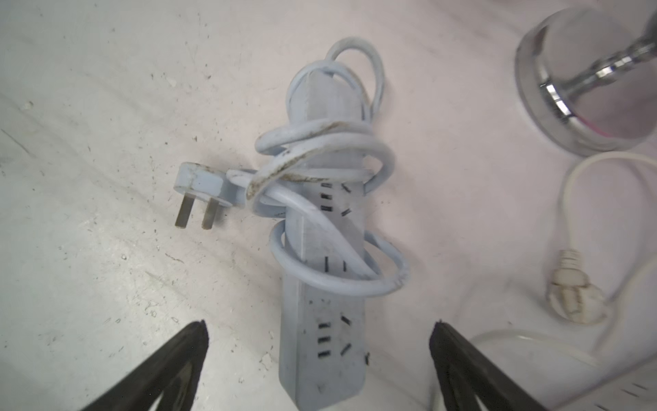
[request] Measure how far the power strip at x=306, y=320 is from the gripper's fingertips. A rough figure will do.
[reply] ~2 centimeters
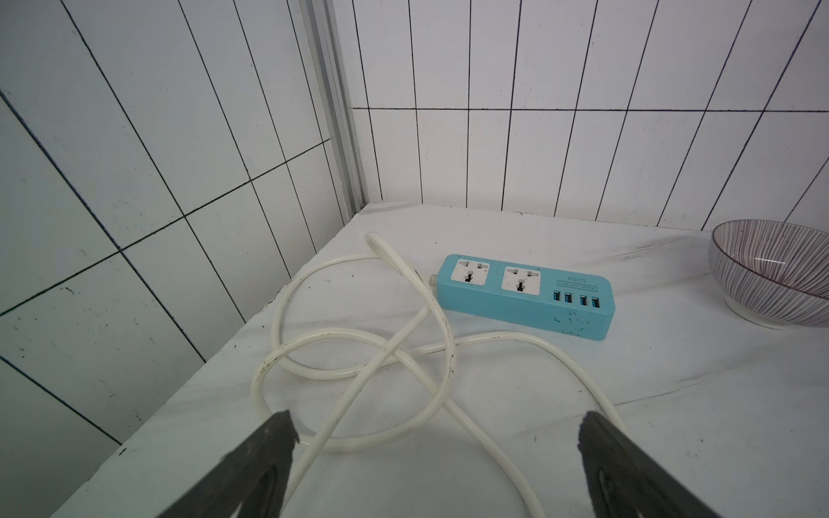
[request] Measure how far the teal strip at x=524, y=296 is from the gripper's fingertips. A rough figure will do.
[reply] ~18 centimeters
